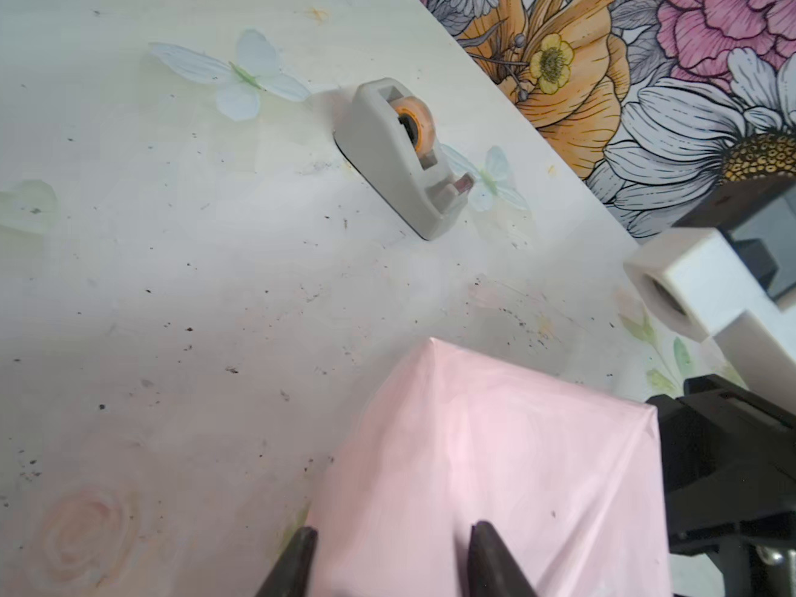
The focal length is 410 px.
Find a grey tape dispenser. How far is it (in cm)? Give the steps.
Position in the image: (407, 156)
Edge pixels: (372, 186), (436, 129)
Size in the image = √((436 - 372)² + (186 - 129)²) = 86 px
Real size ≈ 6.4 cm
Distance from the camera = focal length × real size / size in the image = 410 × 6.4 / 86 = 30.5 cm
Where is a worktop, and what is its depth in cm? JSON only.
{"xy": [80, 295], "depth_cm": 20.5}
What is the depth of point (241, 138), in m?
0.298
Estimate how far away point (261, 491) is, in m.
0.201
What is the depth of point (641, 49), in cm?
48.7
